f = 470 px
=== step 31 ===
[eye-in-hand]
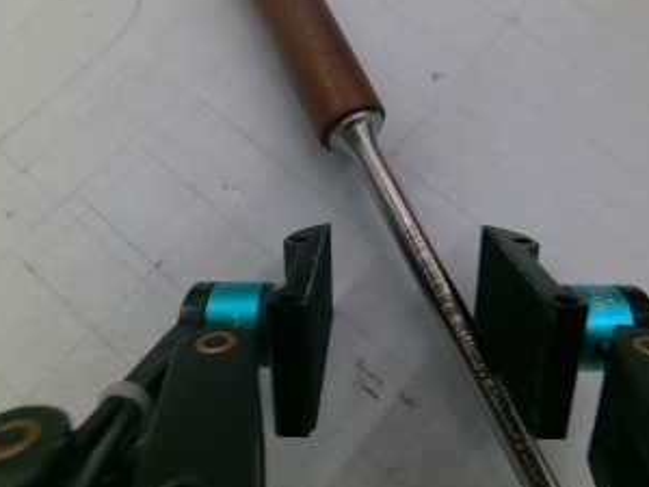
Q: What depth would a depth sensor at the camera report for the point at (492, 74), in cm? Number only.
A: 13.0
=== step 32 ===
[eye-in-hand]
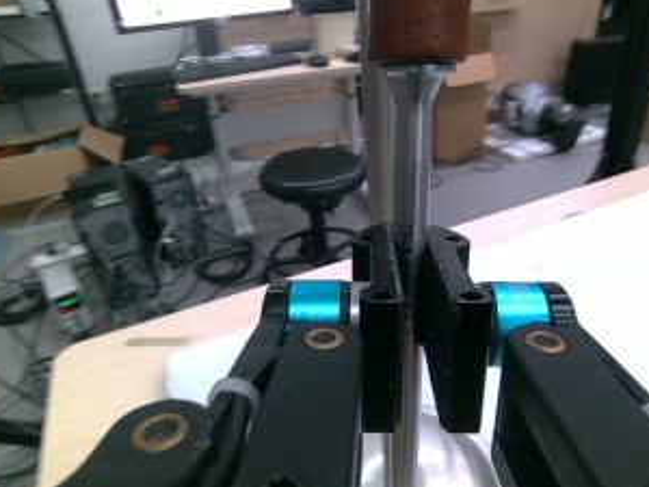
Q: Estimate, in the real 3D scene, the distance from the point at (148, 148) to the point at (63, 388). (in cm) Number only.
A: 256.5
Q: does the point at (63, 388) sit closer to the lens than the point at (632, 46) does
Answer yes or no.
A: yes
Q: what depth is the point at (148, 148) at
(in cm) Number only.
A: 279.5
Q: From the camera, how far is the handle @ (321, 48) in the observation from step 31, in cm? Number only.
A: 11.1
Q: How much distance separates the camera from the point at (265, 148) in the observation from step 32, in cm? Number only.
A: 232.9
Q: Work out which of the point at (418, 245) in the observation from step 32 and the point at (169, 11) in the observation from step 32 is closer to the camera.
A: point at (418, 245) in the observation from step 32
